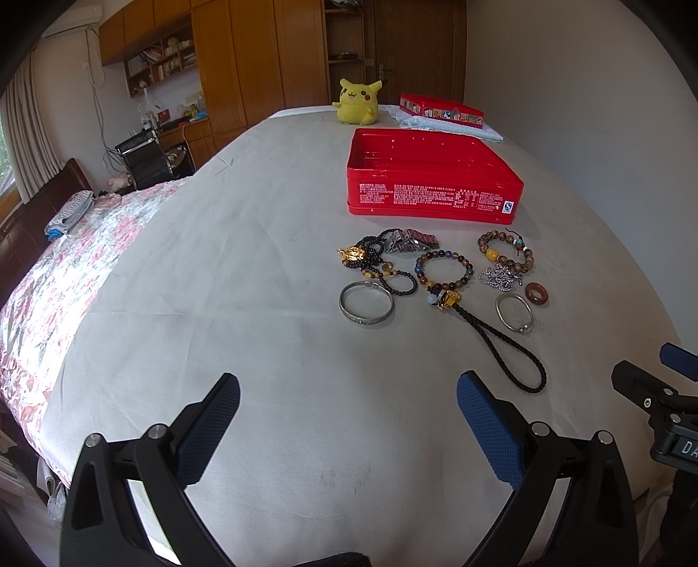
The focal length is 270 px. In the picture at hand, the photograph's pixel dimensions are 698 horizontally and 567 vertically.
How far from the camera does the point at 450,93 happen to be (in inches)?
79.21

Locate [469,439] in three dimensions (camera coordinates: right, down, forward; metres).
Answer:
(0.086, 0.103, 0.160)

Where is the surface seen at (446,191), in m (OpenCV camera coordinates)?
(0.126, -0.137, 0.310)

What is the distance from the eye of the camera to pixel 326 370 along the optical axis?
20.4cm

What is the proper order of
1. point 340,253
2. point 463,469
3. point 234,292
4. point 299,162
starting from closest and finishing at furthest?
point 463,469 → point 234,292 → point 340,253 → point 299,162

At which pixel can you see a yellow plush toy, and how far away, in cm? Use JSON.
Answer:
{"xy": [356, 102], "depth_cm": 63.9}

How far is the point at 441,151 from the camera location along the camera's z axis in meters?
0.47

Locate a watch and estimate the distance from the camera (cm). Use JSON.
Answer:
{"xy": [412, 241], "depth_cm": 28.9}

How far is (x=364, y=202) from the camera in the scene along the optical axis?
13.26 inches

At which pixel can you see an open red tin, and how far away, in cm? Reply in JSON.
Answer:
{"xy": [436, 199], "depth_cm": 32.1}

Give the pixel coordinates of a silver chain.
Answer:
(500, 277)

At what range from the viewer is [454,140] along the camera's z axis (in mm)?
442

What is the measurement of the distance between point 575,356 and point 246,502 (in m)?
0.31

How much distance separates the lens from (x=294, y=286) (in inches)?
10.47

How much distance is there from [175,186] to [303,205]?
5.027ft

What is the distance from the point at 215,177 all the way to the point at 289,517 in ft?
1.97

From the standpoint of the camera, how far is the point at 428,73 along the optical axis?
1.88 meters

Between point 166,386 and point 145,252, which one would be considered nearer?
point 166,386

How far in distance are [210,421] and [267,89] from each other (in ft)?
7.96

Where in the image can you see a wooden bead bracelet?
(490, 254)

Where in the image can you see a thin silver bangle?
(521,329)

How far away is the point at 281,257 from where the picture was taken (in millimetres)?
297

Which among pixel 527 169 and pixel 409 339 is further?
pixel 527 169
